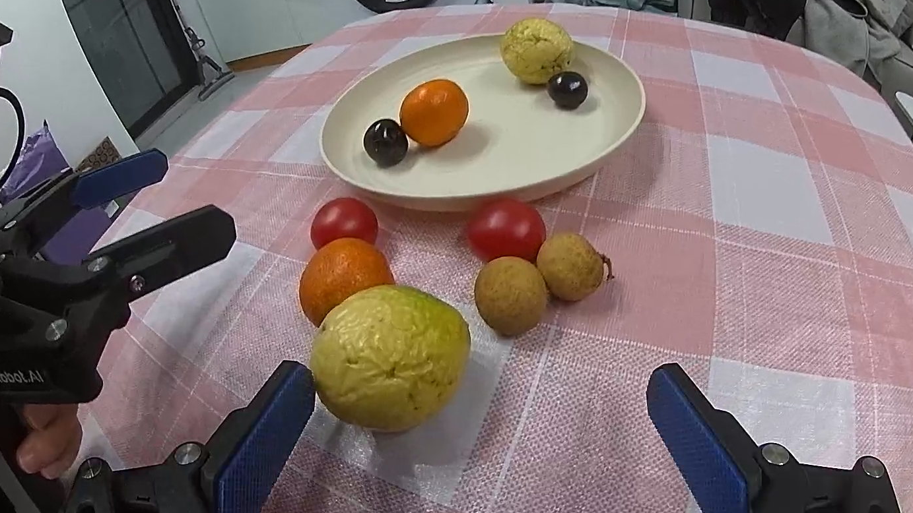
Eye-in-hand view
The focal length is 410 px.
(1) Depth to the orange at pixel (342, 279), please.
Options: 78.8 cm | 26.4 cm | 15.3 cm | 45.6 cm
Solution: 15.3 cm
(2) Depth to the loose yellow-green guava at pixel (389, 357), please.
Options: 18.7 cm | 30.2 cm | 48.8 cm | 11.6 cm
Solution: 11.6 cm
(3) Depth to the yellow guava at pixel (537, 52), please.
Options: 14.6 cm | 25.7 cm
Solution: 25.7 cm
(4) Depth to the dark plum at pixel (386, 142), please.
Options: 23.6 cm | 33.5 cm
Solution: 23.6 cm
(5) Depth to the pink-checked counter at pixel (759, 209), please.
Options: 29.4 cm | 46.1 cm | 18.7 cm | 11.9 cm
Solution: 18.7 cm
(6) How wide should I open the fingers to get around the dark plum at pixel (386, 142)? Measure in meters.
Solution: 0.027 m
